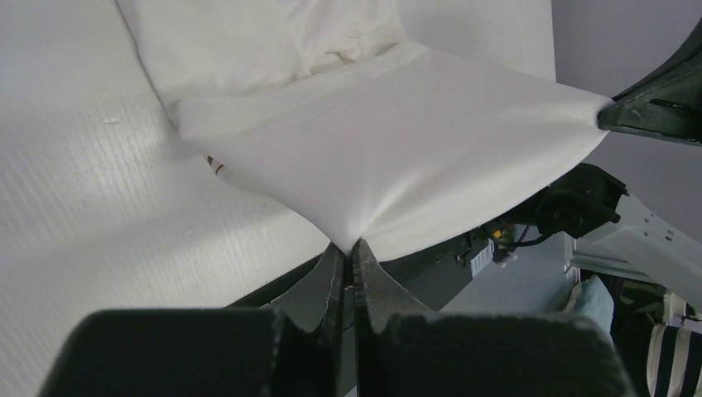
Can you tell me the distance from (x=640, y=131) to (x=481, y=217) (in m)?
0.180

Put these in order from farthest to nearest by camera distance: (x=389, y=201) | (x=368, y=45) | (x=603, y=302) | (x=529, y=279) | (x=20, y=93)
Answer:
(x=603, y=302)
(x=529, y=279)
(x=368, y=45)
(x=20, y=93)
(x=389, y=201)

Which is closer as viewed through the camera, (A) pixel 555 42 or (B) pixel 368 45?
(B) pixel 368 45

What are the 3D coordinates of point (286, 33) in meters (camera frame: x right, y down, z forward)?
(-0.054, -0.140, 0.293)

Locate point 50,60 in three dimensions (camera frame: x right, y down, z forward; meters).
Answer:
(-0.170, -0.081, 0.201)

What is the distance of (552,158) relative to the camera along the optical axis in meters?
0.205

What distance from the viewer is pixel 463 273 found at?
19.41 inches

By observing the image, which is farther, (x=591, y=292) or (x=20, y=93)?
(x=591, y=292)

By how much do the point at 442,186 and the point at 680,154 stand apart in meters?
0.733

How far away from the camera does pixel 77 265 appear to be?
217 millimetres

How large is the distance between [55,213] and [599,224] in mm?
534

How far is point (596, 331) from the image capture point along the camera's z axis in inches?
1.27

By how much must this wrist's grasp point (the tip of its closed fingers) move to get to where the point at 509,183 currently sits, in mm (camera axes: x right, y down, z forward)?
(84, -29, 37)

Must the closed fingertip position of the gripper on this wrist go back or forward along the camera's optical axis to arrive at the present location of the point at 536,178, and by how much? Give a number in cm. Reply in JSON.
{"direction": "forward", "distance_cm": 4.8}

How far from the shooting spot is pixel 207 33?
0.830 feet

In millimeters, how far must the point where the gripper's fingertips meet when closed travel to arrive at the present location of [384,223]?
18

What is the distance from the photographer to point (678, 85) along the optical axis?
9.90 inches

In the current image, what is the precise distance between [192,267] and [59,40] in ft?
0.524

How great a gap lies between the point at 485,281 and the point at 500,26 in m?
0.370

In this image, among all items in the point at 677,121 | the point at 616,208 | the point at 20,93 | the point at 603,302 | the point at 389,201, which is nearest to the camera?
the point at 389,201

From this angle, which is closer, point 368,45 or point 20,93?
point 20,93

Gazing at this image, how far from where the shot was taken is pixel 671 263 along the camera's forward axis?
1.361ft

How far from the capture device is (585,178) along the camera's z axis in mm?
433

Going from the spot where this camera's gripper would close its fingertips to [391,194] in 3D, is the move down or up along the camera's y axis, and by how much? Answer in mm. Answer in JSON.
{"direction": "up", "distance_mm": 22}

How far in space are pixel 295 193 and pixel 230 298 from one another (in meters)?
0.165

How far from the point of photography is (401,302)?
81 mm

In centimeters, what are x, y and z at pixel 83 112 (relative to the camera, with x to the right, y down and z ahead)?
(-16.0, -5.5, 21.3)
